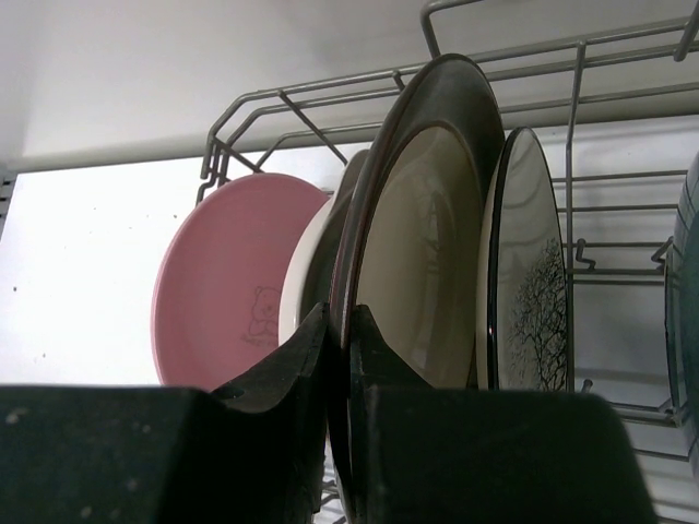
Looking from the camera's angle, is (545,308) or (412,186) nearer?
(412,186)

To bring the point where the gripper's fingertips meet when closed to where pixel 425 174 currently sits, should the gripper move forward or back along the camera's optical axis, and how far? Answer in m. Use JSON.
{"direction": "forward", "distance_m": 0.041}

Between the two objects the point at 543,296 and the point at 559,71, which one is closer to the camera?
the point at 559,71

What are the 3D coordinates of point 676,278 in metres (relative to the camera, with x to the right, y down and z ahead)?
(0.132, 0.008, 0.176)

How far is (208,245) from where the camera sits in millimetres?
262

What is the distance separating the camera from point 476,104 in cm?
20.2

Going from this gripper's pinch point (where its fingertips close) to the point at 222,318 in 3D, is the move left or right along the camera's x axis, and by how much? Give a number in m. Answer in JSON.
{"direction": "left", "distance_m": 0.084}

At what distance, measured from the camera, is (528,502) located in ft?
0.094

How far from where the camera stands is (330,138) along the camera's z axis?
0.456m

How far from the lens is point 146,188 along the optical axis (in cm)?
57.1

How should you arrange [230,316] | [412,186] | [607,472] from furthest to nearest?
[230,316] > [412,186] > [607,472]

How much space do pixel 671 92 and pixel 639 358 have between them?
19.0 centimetres

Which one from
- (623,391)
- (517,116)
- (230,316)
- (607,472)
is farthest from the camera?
(517,116)

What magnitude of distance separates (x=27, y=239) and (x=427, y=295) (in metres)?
0.699

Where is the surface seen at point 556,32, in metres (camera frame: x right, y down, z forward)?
(0.116, -0.133, 0.249)

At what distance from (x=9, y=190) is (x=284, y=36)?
685mm

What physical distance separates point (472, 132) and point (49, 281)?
646 mm

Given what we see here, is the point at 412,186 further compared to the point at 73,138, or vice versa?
the point at 73,138

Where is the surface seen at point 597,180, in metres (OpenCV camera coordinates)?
(0.202, -0.066, 0.360)

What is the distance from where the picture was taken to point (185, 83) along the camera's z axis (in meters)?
0.374

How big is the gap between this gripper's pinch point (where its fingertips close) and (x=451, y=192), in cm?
9.8

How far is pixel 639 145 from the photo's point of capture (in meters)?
0.354

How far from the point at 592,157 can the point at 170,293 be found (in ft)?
1.144

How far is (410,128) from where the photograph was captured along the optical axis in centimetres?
15.8

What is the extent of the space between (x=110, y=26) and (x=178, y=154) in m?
0.262

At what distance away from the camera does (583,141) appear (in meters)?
0.373

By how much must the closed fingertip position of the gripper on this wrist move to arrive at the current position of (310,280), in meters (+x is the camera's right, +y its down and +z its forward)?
(-0.018, -0.008, 0.066)
